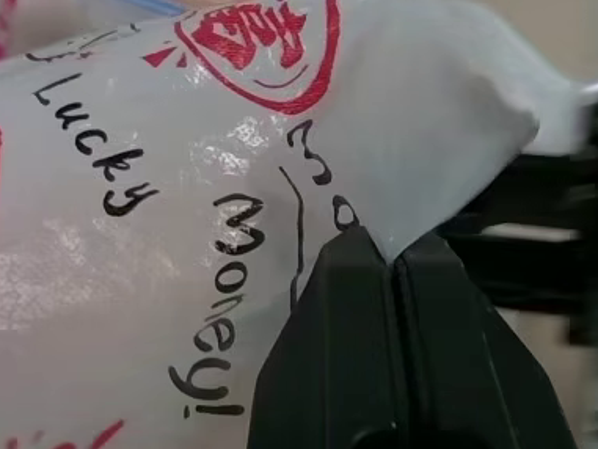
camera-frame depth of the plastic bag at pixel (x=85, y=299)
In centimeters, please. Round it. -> ~11 cm
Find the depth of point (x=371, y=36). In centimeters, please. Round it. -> ~13 cm
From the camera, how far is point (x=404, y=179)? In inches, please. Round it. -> ~4 in
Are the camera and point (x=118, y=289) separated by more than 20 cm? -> no
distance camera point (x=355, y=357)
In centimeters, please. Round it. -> ~7 cm
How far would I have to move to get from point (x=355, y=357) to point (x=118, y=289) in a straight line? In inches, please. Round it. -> ~2 in
